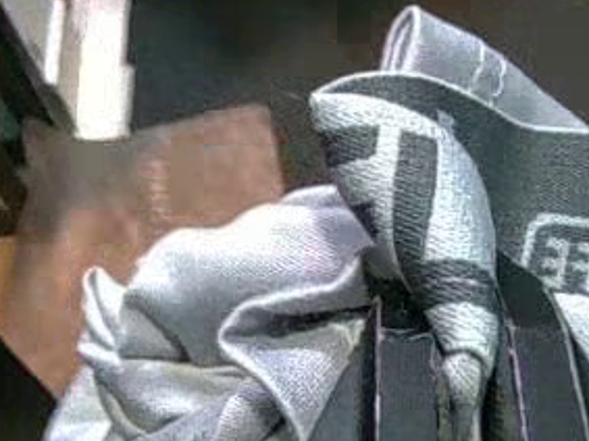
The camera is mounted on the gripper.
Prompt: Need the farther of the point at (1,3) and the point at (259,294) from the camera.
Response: the point at (1,3)

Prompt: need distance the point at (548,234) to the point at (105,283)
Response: 0.078 m

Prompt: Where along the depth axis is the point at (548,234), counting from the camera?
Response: 0.128 m

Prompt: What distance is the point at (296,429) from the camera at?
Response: 0.102 m

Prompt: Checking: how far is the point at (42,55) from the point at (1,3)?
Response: 0.112 m

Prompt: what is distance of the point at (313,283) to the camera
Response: 0.119 m

